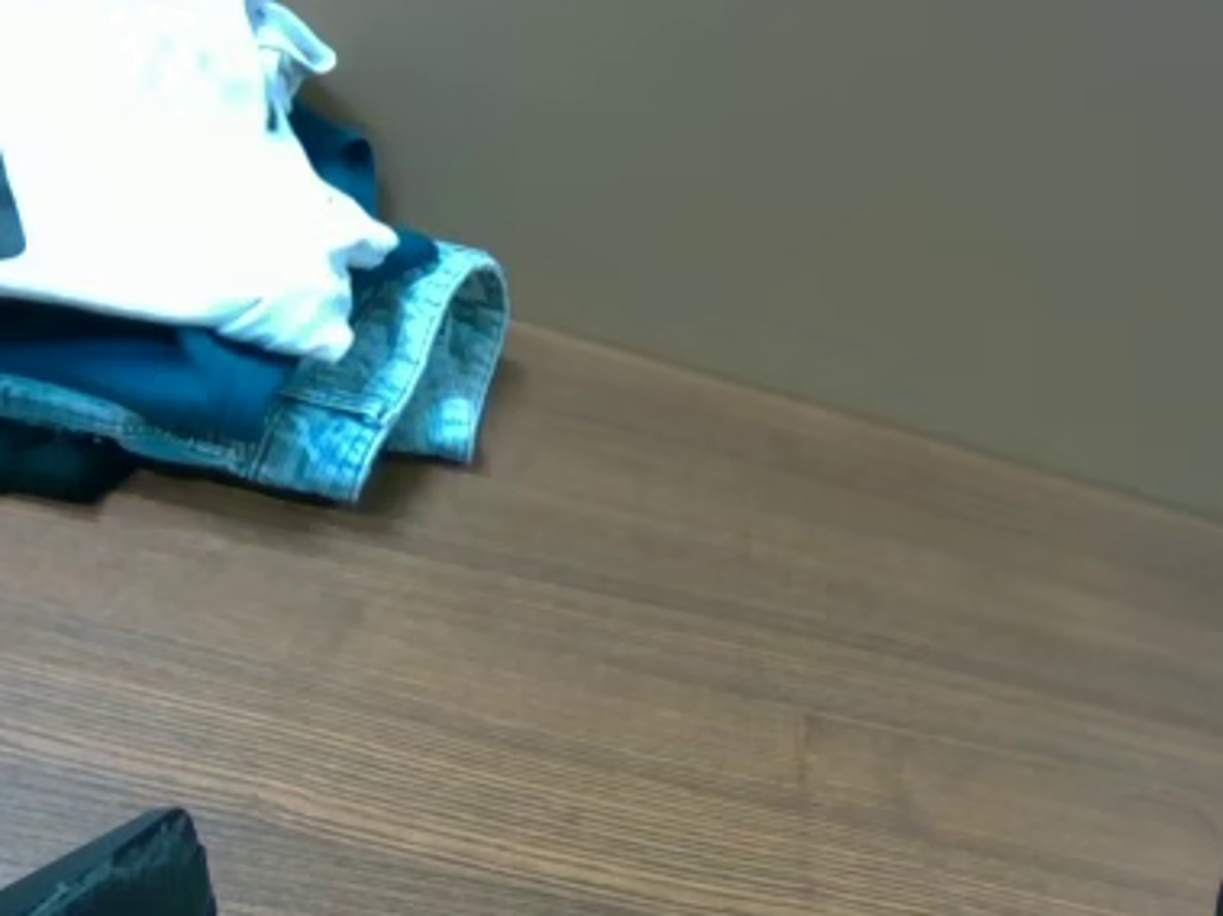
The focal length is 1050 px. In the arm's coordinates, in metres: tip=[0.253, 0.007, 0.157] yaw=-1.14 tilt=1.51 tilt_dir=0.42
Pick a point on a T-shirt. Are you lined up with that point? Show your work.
T-shirt: at (1, 133)
Going straight down, the gripper lands: below the image
Gap right in the image ≈ -0.240 m
Gap up in the image ≈ 0.302 m
Image right, in the arm's axes = (cos(yaw), sin(yaw)) = (cos(-1.14), sin(-1.14)) = (0.418, -0.909)
Image up, in the arm's axes = (-sin(yaw), cos(yaw)) = (0.909, 0.418)
Move = gap right × image right + gap up × image up = -0.240 × (0.418, -0.909) + 0.302 × (0.909, 0.418) = (0.174, 0.344) m
New position = tip + move = (0.253, 0.007) + (0.174, 0.344) = (0.427, 0.351) m
Distance to move = √(0.174² + 0.344²) = 0.386 m
Lined up (within 0.02 m)? 0.386 ≥ 0.02, so no
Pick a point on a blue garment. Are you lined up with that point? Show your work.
Blue garment: at (201, 382)
Going straight down, the gripper lands: below the image
Gap right in the image ≈ -0.154 m
Gap up in the image ≈ 0.268 m
Image right, in the arm's axes = (cos(yaw), sin(yaw)) = (cos(-1.14), sin(-1.14)) = (0.418, -0.909)
Image up, in the arm's axes = (-sin(yaw), cos(yaw)) = (0.909, 0.418)
Move = gap right × image right + gap up × image up = -0.154 × (0.418, -0.909) + 0.268 × (0.909, 0.418) = (0.179, 0.252) m
New position = tip + move = (0.253, 0.007) + (0.179, 0.252) = (0.432, 0.259) m
Distance to move = √(0.179² + 0.252²) = 0.309 m
Lined up (within 0.02 m)? 0.309 ≥ 0.02, so no
